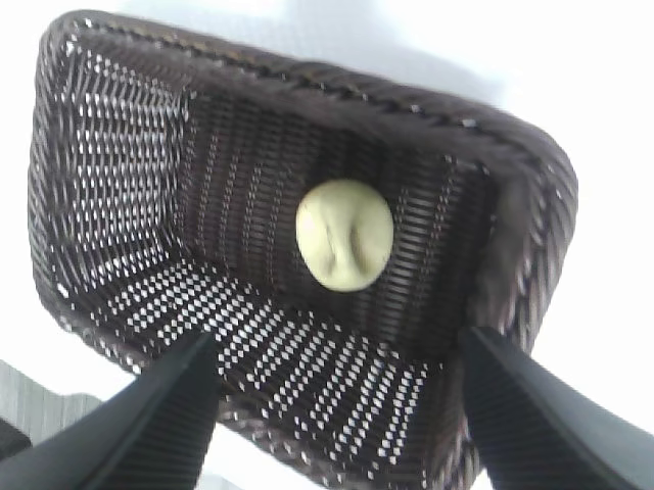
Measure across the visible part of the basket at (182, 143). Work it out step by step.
Real size ≈ 18.5 cm
Edge pixels: (235, 430), (325, 64)
Size in pixels = √((325 - 235)² + (430 - 64)²) = 377 px
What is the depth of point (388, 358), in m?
0.326
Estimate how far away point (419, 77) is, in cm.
31.7
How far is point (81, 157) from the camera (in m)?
0.329
